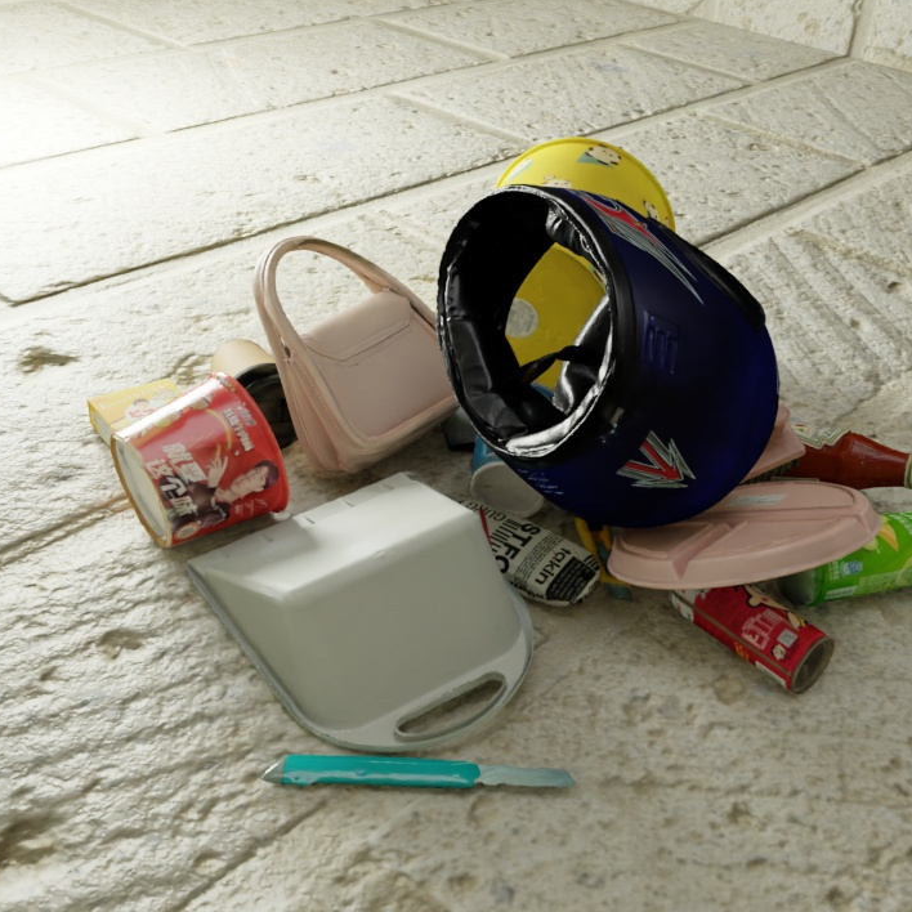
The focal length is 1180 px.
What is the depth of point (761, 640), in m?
0.94
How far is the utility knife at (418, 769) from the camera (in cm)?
82.7
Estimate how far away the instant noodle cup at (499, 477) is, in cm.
111.9
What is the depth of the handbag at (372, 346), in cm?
115.0
